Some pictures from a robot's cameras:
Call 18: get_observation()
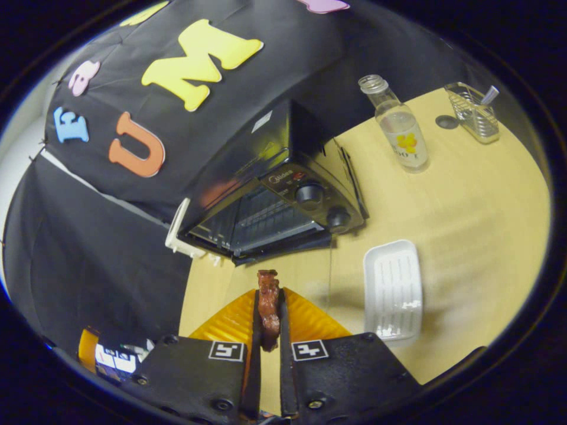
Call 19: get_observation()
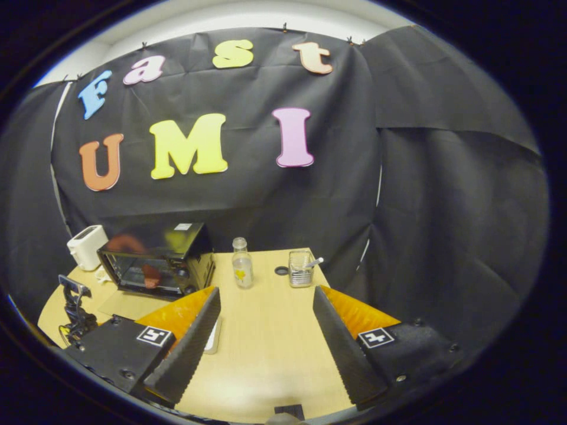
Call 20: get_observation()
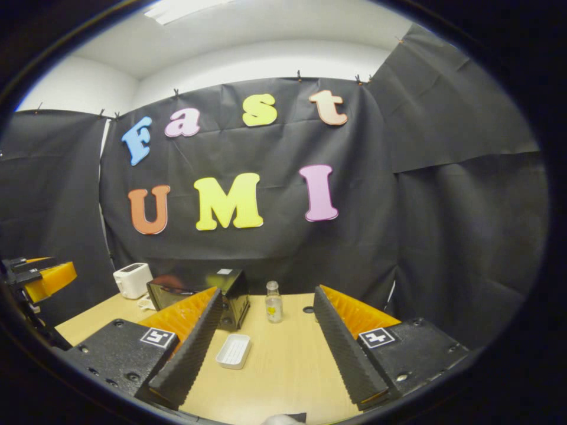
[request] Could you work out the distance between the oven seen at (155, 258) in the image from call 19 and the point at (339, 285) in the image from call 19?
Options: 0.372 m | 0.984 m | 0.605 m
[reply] 0.984 m
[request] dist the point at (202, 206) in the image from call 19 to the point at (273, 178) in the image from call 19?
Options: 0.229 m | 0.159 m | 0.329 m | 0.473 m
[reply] 0.329 m
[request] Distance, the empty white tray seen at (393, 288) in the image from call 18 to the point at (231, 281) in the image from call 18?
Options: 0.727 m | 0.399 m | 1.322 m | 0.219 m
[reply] 0.399 m
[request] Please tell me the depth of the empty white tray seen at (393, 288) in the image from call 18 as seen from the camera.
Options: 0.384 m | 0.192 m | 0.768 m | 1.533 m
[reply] 0.192 m
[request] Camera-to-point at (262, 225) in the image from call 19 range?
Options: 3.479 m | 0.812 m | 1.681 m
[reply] 0.812 m
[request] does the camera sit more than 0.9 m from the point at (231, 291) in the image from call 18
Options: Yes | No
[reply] No
